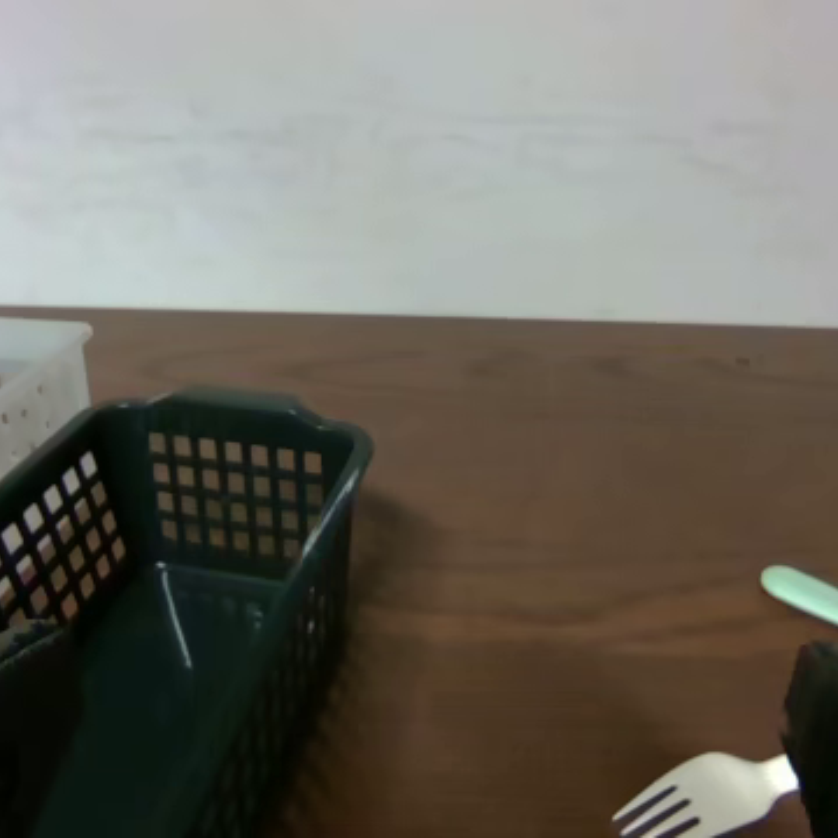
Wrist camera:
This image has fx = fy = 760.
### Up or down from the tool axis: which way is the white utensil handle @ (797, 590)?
down

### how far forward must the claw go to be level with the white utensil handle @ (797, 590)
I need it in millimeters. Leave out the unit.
209

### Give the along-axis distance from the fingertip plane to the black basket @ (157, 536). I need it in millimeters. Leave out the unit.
220

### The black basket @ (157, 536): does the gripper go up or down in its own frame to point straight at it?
down

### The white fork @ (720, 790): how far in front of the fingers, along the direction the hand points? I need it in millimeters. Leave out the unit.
114

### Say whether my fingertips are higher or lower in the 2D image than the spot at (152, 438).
lower

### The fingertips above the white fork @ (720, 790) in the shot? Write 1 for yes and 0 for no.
1

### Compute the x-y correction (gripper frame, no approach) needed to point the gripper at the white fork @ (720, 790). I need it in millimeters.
right by 102 and down by 158

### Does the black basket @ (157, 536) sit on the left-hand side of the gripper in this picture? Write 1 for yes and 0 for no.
1

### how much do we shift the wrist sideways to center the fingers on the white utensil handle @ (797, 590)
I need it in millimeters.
right by 168

